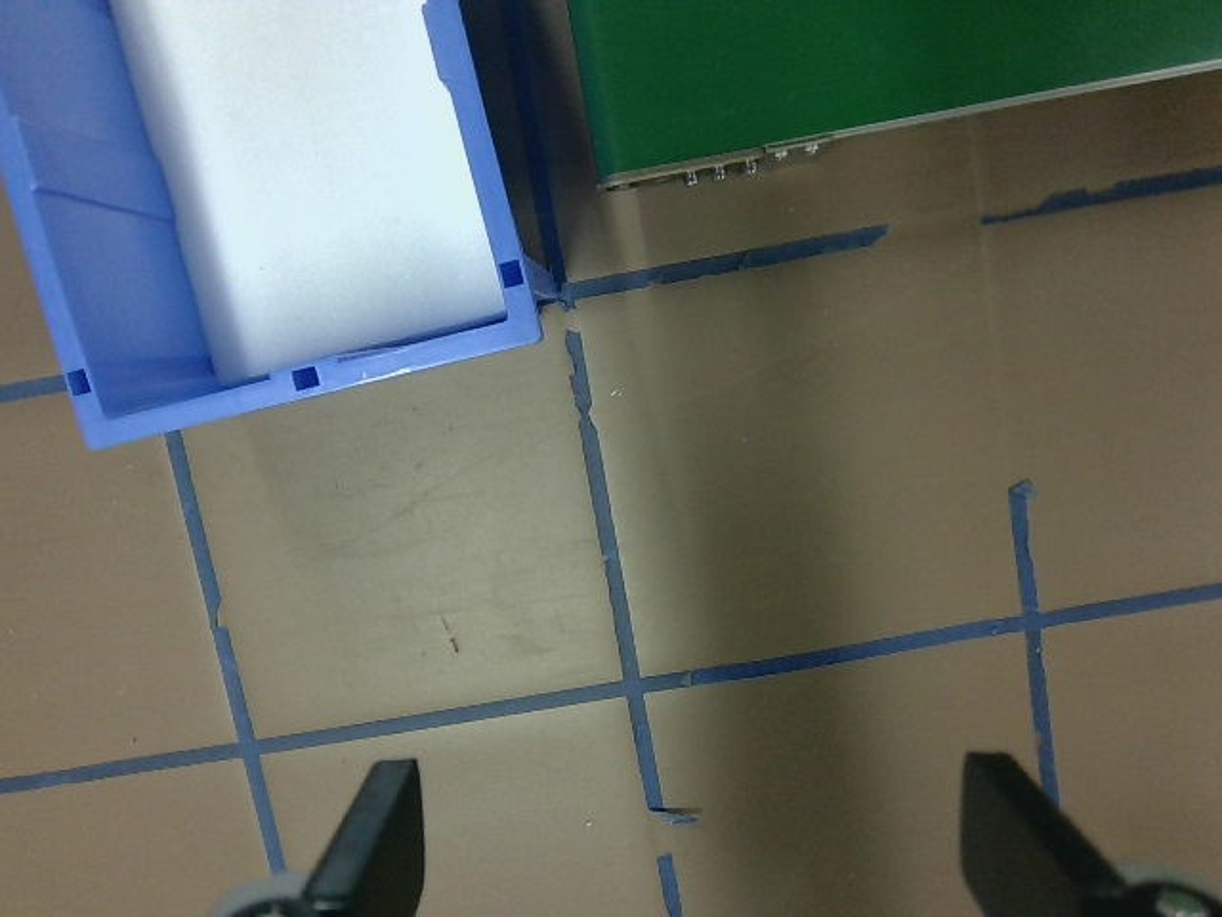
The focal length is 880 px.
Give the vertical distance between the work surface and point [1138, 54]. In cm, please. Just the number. 7.6
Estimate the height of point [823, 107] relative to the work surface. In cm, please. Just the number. 7.6
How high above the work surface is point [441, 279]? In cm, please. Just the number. 1.5
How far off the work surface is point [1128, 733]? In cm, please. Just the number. 0.0
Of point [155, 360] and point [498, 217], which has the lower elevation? point [155, 360]
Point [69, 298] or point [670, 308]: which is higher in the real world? point [69, 298]
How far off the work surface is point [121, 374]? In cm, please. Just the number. 10.0
